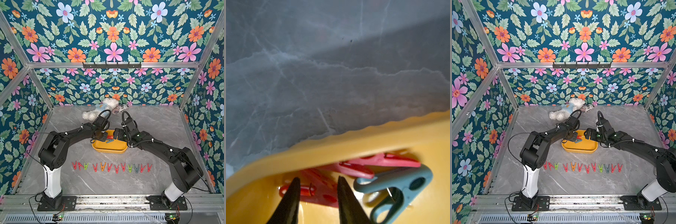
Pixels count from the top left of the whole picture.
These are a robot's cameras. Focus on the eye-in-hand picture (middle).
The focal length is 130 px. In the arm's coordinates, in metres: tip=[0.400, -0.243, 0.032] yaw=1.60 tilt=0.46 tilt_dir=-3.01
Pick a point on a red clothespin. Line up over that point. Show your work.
Red clothespin: at (322, 192)
Where the gripper would land: (321, 183)
Error right in the picture ≈ 0.000 m
Error up in the picture ≈ -0.006 m
Picture right, in the arm's axes = (cos(yaw), sin(yaw)) = (cos(1.60), sin(1.60)) = (-0.029, 1.000)
Picture up, in the arm's axes = (-sin(yaw), cos(yaw)) = (-1.000, -0.029)
Move = error right × picture right + error up × picture up = 0.000 × (-0.029, 1.000) + (-0.006) × (-1.000, -0.029) = (0.006, 0.000) m
Target = tip + move = (0.400, -0.243) + (0.006, 0.000) = (0.406, -0.243) m
Distance to move = √(0.006² + 0.000²) = 0.006 m
Already lined up (within 0.02 m)? 0.006 < 0.02, so yes
